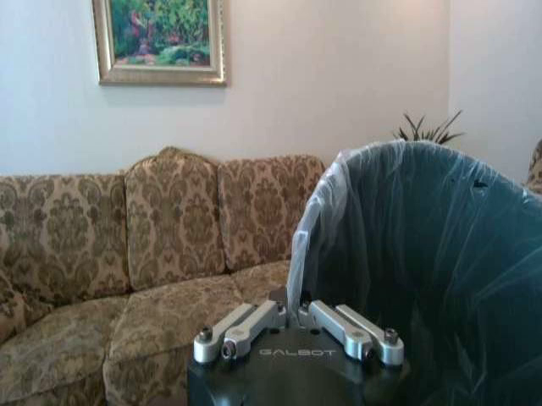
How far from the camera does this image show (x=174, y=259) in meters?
1.558

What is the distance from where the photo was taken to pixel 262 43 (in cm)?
201.3

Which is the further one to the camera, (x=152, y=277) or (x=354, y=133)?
(x=354, y=133)

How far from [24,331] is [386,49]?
2.752m

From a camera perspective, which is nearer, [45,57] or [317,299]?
[317,299]

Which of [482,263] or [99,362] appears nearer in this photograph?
[482,263]

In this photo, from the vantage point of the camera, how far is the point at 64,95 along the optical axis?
163.9 centimetres

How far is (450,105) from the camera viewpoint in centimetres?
266.4

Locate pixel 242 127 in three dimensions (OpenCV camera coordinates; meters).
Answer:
(-0.217, -0.427, 2.001)

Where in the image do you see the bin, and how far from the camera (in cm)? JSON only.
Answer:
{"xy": [423, 271], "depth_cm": 23.4}

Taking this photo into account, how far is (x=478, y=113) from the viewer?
8.019ft

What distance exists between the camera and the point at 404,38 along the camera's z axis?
242.6 cm

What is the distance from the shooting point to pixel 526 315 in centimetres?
20.1

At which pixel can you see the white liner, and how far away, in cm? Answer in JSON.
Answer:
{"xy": [315, 222], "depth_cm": 19.5}

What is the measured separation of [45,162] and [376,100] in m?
2.409

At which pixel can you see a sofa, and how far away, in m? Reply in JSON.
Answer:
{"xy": [145, 254], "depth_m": 1.523}

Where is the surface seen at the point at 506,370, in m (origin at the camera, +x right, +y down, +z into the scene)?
(0.182, 0.096, 0.210)

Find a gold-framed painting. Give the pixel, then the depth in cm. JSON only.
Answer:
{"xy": [159, 39], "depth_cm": 178.1}

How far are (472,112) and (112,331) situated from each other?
3.022m

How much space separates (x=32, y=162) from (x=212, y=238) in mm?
1093

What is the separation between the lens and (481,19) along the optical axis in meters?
2.363
